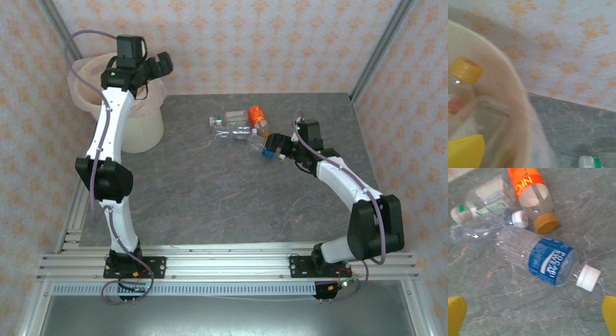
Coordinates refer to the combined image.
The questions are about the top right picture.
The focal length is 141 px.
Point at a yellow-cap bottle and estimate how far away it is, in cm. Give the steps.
Pixel: (465, 70)
Endpoints: (459, 80), (472, 61)
Apparent size = √((472 - 459)² + (80 - 61)²) = 23 px
Real size ≈ 2.5 cm
Depth = focal length × real size / apparent size = 141 × 2.5 / 23 = 15.3 cm
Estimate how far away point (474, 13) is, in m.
0.262
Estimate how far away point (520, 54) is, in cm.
34.0
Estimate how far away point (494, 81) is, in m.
0.177
